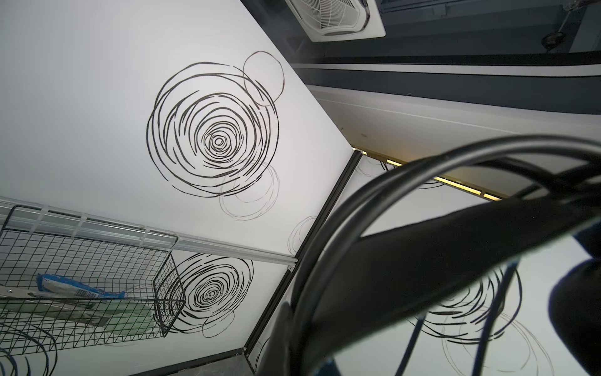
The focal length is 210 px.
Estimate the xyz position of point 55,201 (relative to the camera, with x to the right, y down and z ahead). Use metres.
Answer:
(-0.449, 0.018, 0.387)

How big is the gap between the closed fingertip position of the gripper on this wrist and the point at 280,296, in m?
0.911

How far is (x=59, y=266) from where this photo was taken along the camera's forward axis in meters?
0.404

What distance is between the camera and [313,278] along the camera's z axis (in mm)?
75

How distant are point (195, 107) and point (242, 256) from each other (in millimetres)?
448

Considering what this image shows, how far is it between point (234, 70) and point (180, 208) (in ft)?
1.131

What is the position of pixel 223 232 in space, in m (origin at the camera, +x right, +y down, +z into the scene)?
(-0.228, 0.120, 0.644)

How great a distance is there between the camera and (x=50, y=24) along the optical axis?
312 millimetres

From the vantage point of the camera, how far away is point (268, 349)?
6.9 centimetres

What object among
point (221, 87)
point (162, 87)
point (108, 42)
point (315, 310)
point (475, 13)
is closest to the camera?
point (315, 310)

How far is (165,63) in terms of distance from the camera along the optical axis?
1.340ft

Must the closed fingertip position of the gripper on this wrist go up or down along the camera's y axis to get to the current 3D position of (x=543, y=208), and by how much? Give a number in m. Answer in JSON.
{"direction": "up", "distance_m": 0.045}

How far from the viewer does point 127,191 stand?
1.478 feet

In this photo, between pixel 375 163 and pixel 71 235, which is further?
pixel 375 163

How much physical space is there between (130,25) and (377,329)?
53.0 cm

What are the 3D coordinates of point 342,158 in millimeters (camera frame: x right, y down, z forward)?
(183, -127, 871)

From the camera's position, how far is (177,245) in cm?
53.2

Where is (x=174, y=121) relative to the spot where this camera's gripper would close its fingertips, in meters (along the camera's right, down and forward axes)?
(-0.268, -0.192, 0.360)

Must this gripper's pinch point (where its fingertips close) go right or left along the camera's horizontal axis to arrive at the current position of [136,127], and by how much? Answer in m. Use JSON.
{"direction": "left", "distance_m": 0.322}

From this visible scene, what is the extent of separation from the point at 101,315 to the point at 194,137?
0.351 metres

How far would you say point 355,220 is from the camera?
7.3 centimetres

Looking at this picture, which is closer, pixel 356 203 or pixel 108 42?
pixel 356 203

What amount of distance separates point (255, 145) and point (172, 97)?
22.3cm

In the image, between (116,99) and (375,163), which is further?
(375,163)

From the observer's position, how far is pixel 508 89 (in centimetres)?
172.2

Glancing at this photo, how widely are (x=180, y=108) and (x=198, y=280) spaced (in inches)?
18.94

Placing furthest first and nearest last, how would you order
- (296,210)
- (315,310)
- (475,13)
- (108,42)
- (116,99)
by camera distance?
(475,13)
(296,210)
(116,99)
(108,42)
(315,310)
